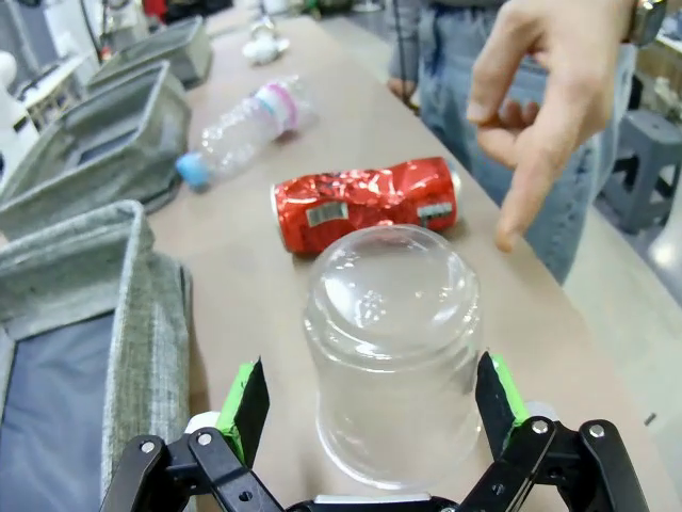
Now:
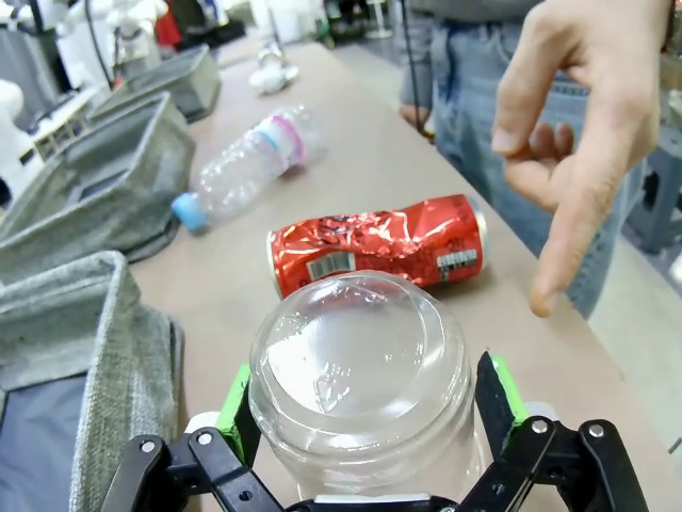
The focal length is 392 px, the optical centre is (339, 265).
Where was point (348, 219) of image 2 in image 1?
[341, 175]
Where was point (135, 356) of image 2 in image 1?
[155, 291]
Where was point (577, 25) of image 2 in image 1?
[541, 18]
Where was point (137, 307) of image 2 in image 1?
[150, 252]
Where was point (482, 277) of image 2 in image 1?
[457, 229]
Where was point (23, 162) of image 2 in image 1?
[17, 130]
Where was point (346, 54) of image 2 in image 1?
[334, 27]
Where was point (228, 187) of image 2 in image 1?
[228, 148]
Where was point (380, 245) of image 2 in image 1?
[369, 197]
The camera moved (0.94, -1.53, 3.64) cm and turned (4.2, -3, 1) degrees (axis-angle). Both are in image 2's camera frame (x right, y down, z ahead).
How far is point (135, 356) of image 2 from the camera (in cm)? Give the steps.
Match in image 1: (155, 291)
Lens distortion: too large to triangulate
Depth: about 18.8 cm
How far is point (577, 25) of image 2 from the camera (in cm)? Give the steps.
Match in image 1: (541, 18)
Lens distortion: too large to triangulate
Depth: about 11.6 cm
